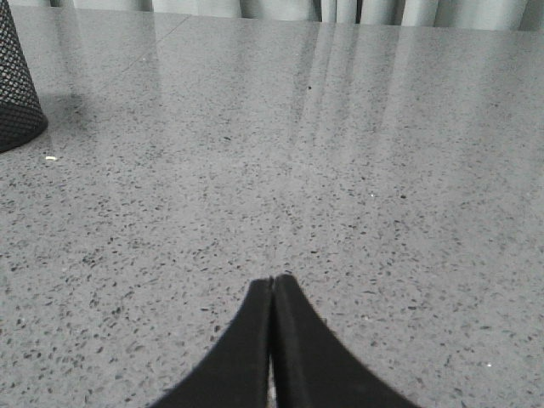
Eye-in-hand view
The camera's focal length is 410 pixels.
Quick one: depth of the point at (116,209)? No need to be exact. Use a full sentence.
The z-distance from the camera to the point at (116,209) is 9 inches.
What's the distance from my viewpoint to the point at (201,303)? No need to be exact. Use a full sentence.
Along the camera's viewing axis, the point at (201,303) is 7 inches out.
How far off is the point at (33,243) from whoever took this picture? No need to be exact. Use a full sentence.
From where the picture was taken, the point at (33,243) is about 8 inches away.
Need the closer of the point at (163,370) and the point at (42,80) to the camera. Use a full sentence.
Of the point at (163,370) and the point at (42,80), the one in front from the camera's view is the point at (163,370).
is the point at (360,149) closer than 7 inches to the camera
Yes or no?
no
